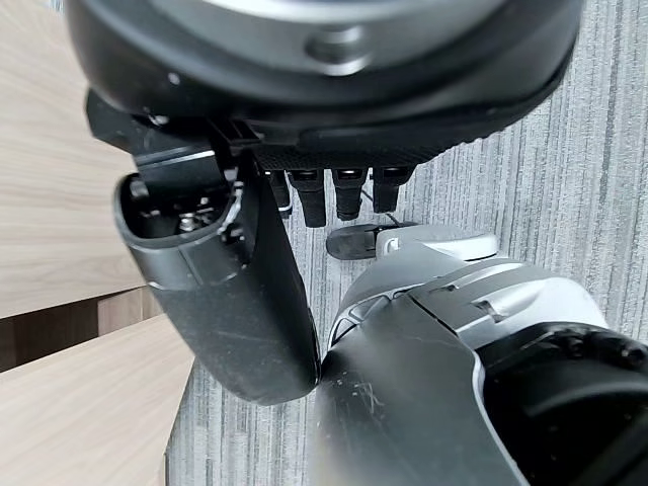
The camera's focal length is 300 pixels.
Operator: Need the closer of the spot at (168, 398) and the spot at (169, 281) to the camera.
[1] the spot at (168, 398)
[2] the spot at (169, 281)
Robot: 2
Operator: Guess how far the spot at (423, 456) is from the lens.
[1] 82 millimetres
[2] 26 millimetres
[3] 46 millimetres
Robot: 1
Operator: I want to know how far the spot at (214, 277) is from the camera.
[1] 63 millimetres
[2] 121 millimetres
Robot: 1
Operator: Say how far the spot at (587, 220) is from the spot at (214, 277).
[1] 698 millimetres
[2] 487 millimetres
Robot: 1
